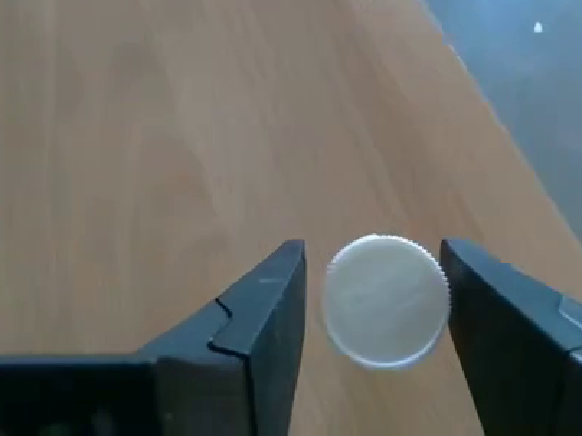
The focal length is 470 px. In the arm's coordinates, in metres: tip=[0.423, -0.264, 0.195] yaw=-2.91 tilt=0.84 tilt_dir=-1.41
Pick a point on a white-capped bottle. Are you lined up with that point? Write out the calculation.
White-capped bottle: at (386, 298)
Spot straight below the gripper: (381, 255)
Offset right in the image ≈ -0.001 m
Offset up in the image ≈ -0.013 m
Image right, in the arm's axes = (cos(yaw), sin(yaw)) = (cos(-2.91), sin(-2.91)) = (-0.973, -0.230)
Image up, in the arm's axes = (-sin(yaw), cos(yaw)) = (0.230, -0.973)
Move = offset right * image right + offset up * image up = -0.001 * (-0.973, -0.230) + (-0.013) * (0.230, -0.973) = (-0.002, 0.013) m
New position = tip + move = (0.423, -0.264) + (-0.002, 0.013) = (0.421, -0.251) m
Length of the move = sqrt((-0.002)^2 + 0.013^2) = 0.013 m
Lined up (within 0.02 m)? 0.013 < 0.02, so yes
